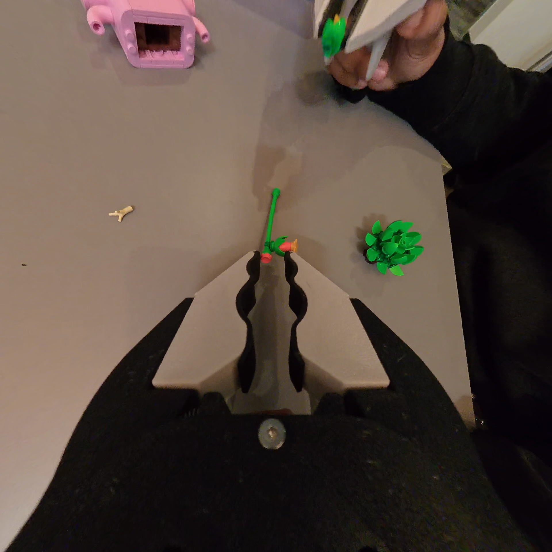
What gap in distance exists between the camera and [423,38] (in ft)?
0.574

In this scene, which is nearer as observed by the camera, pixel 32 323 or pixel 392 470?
pixel 392 470

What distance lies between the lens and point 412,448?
48 mm

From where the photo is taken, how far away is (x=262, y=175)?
0.631 ft

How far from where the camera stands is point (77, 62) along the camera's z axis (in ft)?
0.510

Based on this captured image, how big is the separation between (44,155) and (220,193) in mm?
102

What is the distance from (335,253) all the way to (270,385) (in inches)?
4.70

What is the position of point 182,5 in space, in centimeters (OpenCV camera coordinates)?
(-6.3, -18.2, 15.6)

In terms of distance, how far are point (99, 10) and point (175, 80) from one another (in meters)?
0.050

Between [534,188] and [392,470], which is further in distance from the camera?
[534,188]

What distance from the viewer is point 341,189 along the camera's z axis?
0.732ft

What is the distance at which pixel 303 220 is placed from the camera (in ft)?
0.650

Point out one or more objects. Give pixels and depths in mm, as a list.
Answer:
- pink block build (158, 32): 171 mm
- grey table (119, 134): 156 mm
- green stem (271, 218): 176 mm

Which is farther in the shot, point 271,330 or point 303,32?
point 303,32

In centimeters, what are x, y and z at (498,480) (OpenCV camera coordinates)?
(16.8, 15.4, 17.5)

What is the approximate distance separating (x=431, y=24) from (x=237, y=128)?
154 millimetres

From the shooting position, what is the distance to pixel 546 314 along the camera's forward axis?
207mm

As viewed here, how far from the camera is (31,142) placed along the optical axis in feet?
0.446
